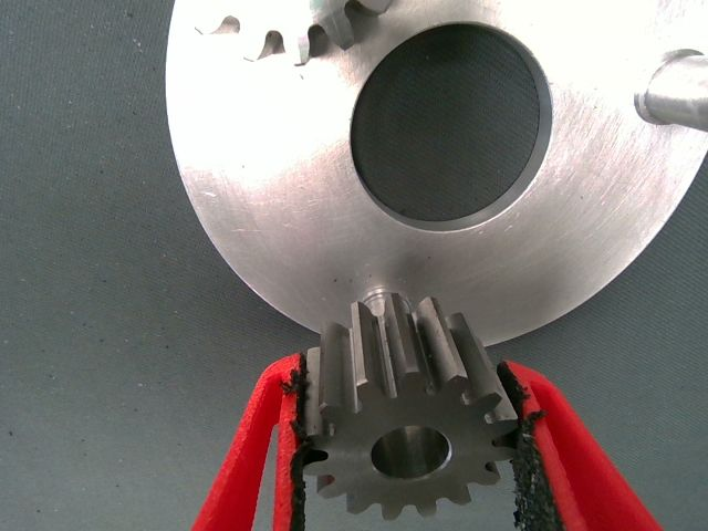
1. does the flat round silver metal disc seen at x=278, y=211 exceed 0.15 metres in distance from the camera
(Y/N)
N
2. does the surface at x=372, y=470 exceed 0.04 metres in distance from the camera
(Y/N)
Y
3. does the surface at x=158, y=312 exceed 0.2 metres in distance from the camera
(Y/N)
N
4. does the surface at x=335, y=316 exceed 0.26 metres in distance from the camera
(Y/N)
N
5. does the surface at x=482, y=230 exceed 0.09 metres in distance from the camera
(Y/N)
Y
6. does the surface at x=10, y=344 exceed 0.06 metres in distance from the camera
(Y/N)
Y
